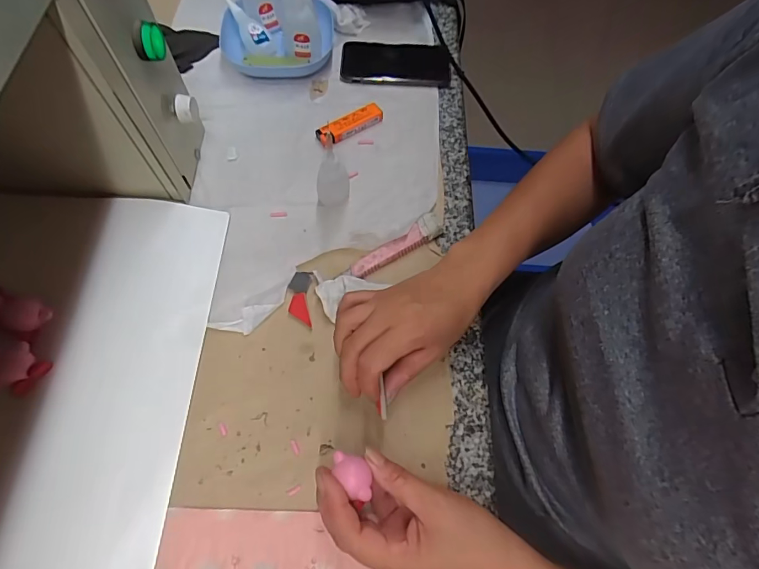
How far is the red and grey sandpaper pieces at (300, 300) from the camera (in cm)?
41.1
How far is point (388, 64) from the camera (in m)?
0.551
